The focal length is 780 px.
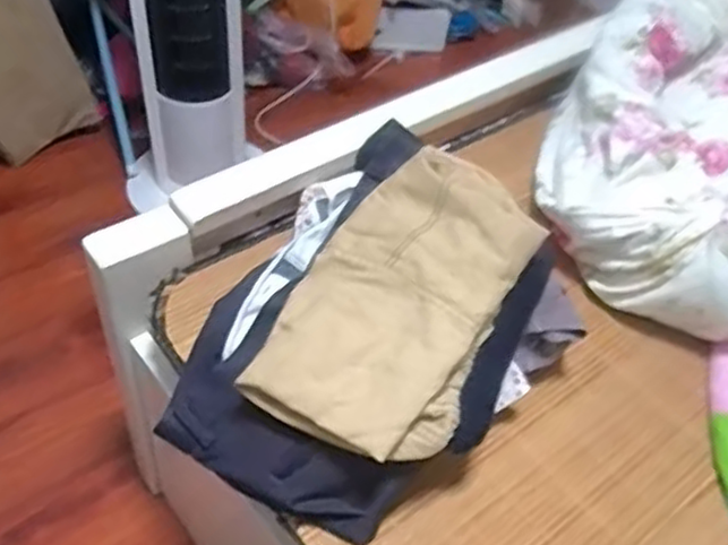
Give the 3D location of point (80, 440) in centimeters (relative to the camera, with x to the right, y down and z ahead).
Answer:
(-41.5, 24.6, 113.8)

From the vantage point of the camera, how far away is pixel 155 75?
1.301 metres

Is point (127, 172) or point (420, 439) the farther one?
point (127, 172)

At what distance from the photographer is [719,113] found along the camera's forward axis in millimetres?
959

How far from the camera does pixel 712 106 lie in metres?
0.965

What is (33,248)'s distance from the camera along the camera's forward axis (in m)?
1.359

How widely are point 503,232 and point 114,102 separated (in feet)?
3.725

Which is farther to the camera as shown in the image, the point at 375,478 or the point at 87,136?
the point at 87,136

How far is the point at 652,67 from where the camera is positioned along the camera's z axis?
37.26 inches

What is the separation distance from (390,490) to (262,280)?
0.215m

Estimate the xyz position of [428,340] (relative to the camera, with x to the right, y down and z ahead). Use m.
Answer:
(0.051, 0.055, 0.620)

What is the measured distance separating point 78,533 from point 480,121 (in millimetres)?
771

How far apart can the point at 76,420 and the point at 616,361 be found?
78.7 cm

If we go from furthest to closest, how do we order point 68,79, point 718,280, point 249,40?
point 249,40 > point 68,79 > point 718,280

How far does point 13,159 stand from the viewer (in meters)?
1.542

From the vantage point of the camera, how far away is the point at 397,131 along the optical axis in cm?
73.0

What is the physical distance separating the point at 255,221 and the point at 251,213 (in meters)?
0.017

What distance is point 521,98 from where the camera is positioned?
105.3 centimetres

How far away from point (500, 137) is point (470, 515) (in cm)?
54.8

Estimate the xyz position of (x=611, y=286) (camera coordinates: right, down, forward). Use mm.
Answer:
(260, 15, 817)

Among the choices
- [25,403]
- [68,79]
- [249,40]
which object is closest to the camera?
[25,403]

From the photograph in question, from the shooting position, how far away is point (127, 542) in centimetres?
104.1
